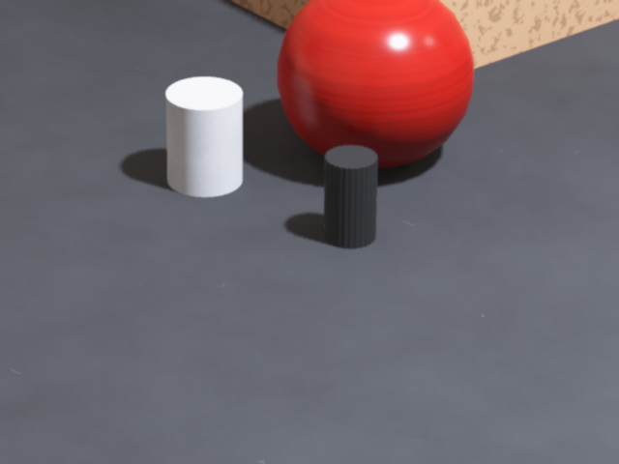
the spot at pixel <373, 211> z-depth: 87.5 cm
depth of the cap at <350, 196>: 86.7 cm
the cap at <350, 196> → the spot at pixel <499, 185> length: 7.4 cm
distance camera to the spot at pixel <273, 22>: 104.1 cm
